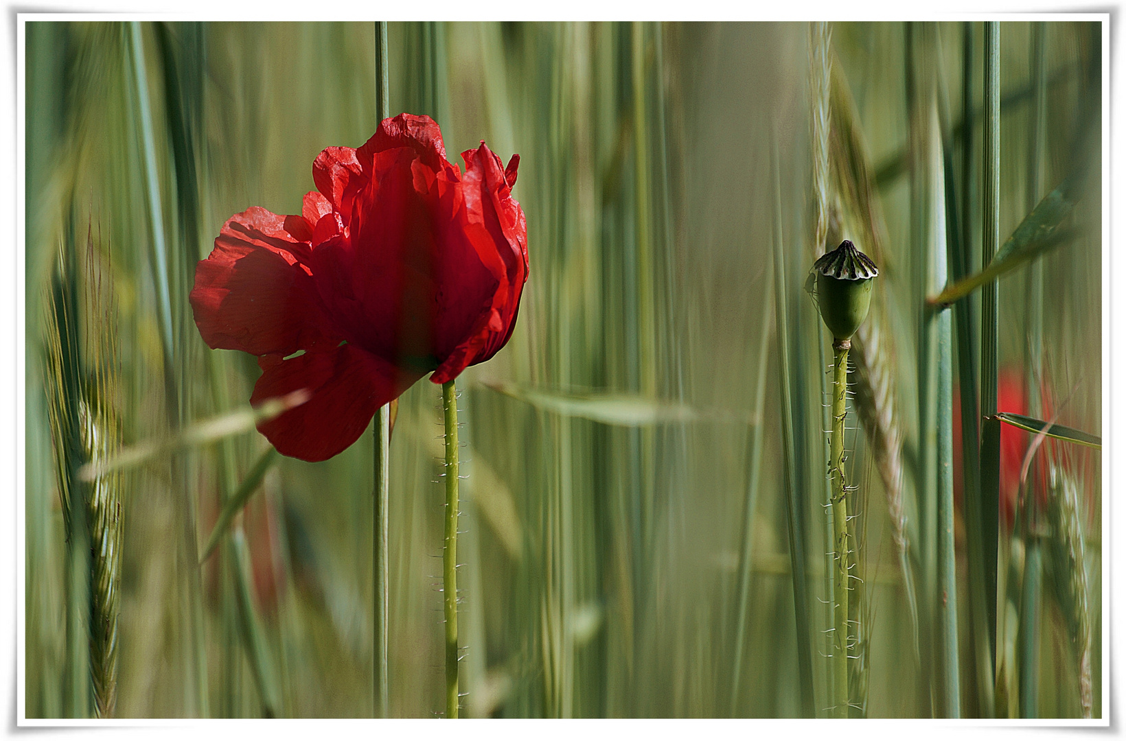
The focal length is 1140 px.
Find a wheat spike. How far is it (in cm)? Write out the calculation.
Position in the image: (872, 330)
Edges: (835, 64), (916, 631)
Size in the image = √((916 − 835)² + (631 − 64)²) = 573 px
True size ≈ 11.4 cm
Distance = focal length × true size / size in the image = 1140 × 11.4 / 573 = 22.7 cm
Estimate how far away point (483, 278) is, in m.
0.187
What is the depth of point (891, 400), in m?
0.226
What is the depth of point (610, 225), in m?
0.231
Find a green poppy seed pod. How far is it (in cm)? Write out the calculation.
Position in the image: (844, 288)
Edges: (841, 339), (847, 239)
Size in the image = √((847 − 841)² + (339 − 239)²) = 100 px
True size ≈ 1.8 cm
Distance = focal length × true size / size in the image = 1140 × 1.8 / 100 = 20.5 cm
